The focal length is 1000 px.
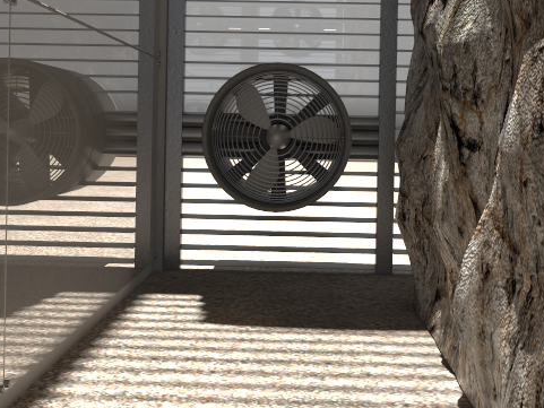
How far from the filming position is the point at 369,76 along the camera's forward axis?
12071 millimetres

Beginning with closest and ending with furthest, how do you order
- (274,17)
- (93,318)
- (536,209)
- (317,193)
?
1. (536,209)
2. (93,318)
3. (317,193)
4. (274,17)

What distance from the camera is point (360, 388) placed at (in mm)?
6864

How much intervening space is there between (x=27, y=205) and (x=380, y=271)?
6.43m

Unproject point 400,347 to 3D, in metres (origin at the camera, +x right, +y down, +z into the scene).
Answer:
(1.04, 1.15, 8.14)

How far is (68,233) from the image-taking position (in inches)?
297

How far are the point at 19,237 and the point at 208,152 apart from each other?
4635 mm

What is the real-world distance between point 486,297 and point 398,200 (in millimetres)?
3892

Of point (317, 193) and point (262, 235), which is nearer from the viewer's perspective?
point (317, 193)

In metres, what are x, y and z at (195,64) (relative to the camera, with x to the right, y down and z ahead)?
(-0.94, -1.69, 12.14)

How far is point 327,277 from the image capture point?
11795 millimetres

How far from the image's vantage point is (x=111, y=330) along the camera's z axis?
8.59 meters

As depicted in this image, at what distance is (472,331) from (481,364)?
19cm

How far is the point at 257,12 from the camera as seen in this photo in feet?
39.6

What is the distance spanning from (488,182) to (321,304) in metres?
4.04

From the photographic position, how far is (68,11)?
7298 millimetres

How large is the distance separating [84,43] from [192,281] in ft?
13.3

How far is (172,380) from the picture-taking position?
6.98 metres

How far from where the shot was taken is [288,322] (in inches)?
357

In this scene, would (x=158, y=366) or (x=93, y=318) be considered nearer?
(x=158, y=366)

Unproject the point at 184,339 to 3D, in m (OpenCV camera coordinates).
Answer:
(-0.71, 1.10, 8.28)

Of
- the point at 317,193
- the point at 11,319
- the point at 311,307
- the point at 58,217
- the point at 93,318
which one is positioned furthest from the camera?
the point at 317,193
